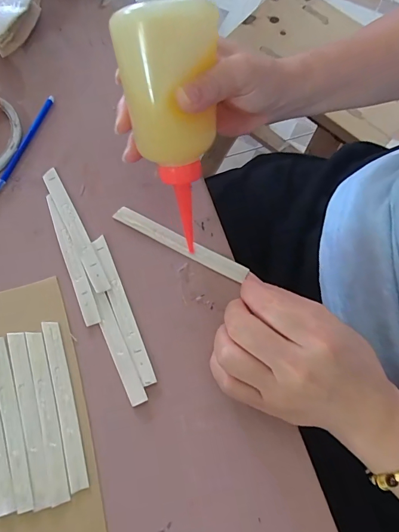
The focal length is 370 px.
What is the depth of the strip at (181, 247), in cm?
30.0
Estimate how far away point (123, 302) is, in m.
0.28
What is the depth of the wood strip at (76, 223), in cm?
30.5
